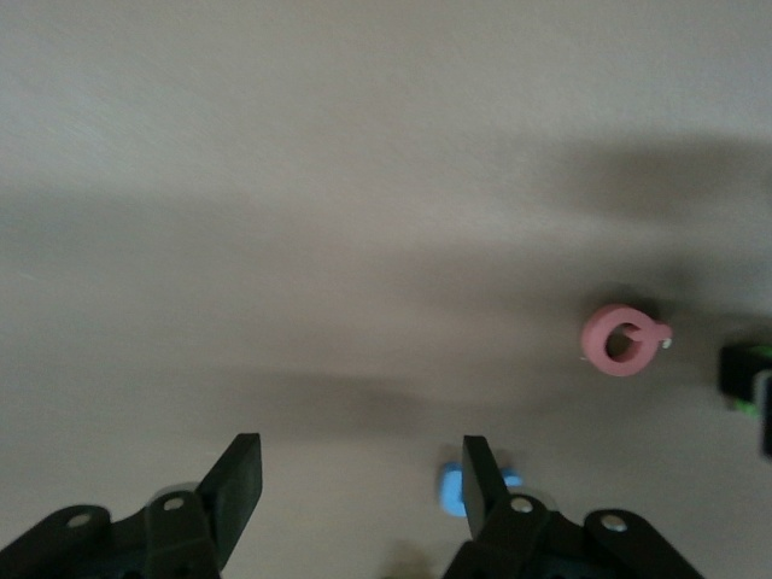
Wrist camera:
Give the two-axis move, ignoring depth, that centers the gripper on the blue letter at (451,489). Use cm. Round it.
4 centimeters right, 3 centimeters down
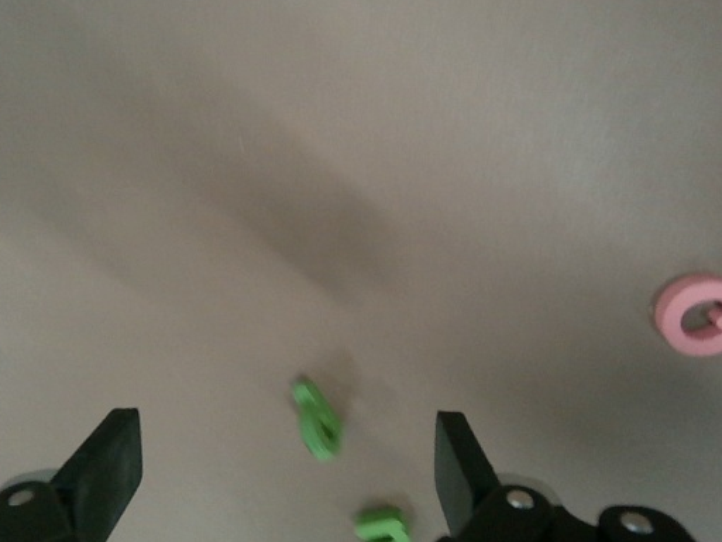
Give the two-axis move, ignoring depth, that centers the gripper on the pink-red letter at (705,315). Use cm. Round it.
17 centimeters right, 3 centimeters up
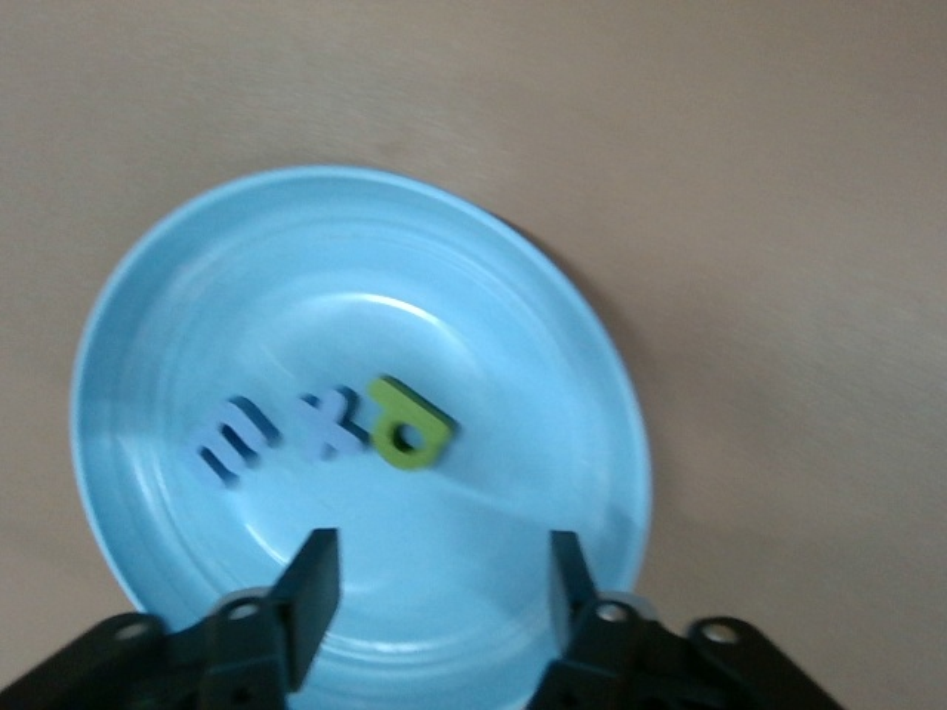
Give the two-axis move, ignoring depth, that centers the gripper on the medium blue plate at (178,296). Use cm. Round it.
9 centimeters left, 8 centimeters up
